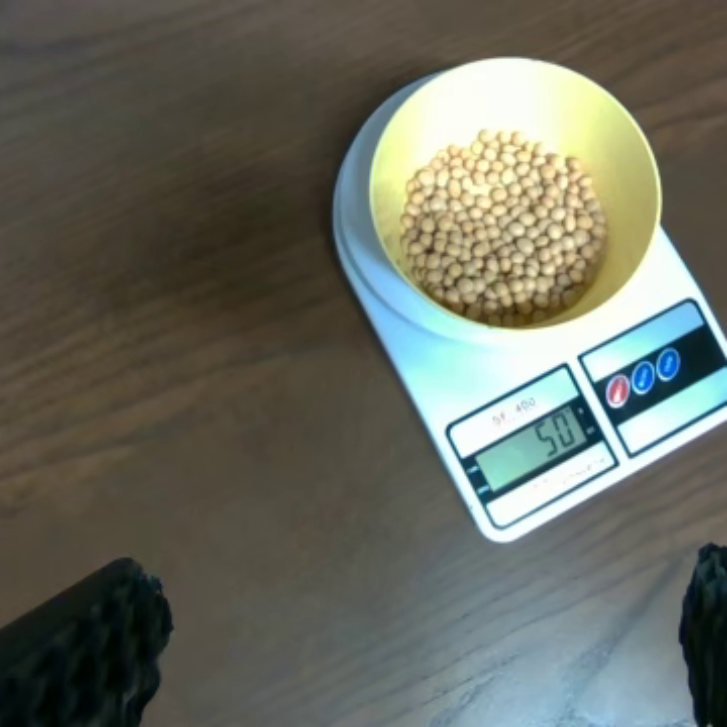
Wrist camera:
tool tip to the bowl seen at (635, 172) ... 235 mm
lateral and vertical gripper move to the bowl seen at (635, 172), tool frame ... right: 89 mm, then up: 23 mm
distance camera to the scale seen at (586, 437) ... 313 mm
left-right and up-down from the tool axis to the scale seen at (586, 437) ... right: 76 mm, then down: 97 mm
